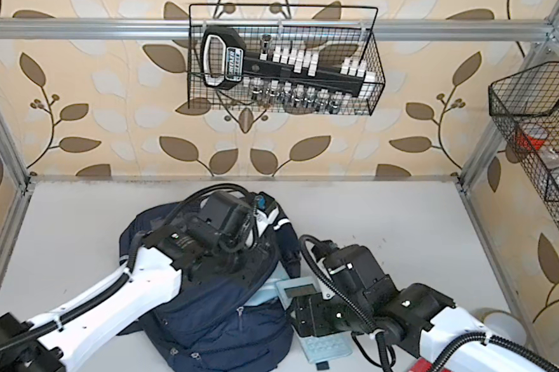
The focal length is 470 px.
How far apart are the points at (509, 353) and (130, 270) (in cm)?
41.8
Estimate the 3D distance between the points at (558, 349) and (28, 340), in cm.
102.1
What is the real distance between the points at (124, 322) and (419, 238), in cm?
83.1
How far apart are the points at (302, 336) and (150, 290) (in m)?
0.315
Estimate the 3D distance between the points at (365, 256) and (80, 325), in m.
0.375
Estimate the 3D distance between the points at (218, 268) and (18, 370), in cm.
28.5
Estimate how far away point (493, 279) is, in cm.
103.9
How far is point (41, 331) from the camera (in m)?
0.458
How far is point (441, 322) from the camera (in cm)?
54.7
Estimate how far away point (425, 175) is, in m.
1.260
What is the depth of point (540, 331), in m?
0.997
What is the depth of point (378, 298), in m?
0.623
